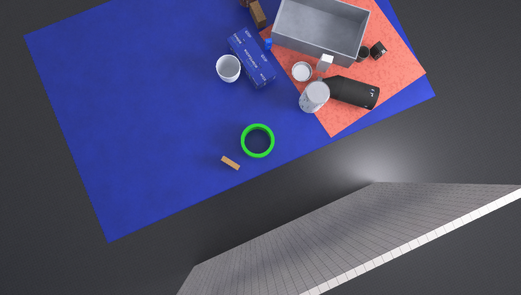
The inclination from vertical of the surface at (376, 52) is 1 degree.
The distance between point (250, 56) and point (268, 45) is 0.066 m.
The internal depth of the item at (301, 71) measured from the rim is 0.012 m.
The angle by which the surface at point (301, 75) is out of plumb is 90 degrees.
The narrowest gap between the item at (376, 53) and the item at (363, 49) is 0.013 m.
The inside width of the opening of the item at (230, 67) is 0.063 m.
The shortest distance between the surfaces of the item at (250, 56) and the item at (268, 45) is 0.020 m.
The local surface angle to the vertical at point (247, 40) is 90 degrees.
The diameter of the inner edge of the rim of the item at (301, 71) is 0.058 m.
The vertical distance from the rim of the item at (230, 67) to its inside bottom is 0.073 m.
